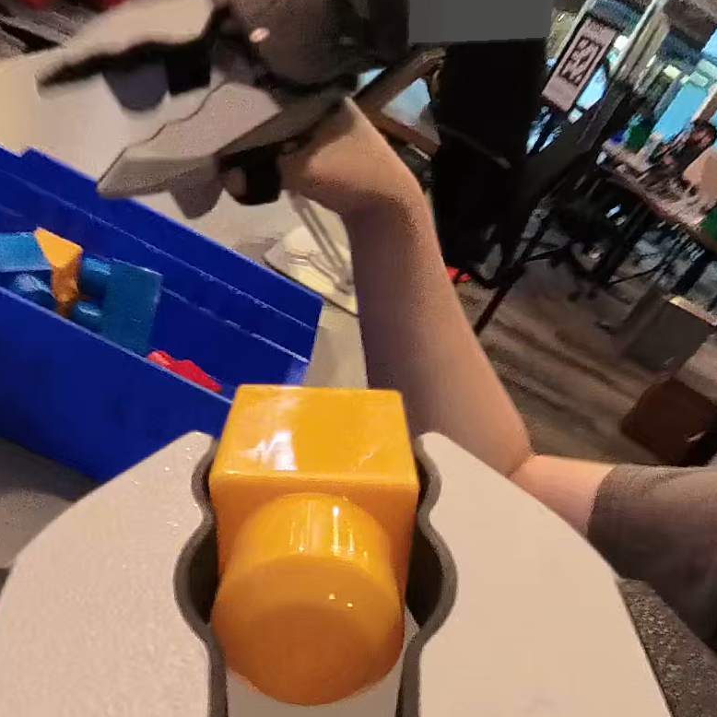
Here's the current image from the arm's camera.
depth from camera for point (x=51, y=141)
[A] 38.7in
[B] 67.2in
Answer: A
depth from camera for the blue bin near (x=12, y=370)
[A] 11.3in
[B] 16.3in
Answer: B
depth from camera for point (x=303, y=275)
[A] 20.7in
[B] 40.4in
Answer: B
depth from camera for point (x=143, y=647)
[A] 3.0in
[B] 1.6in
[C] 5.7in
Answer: A
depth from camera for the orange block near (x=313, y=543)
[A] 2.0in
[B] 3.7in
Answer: B
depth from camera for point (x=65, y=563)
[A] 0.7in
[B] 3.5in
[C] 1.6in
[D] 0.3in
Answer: B
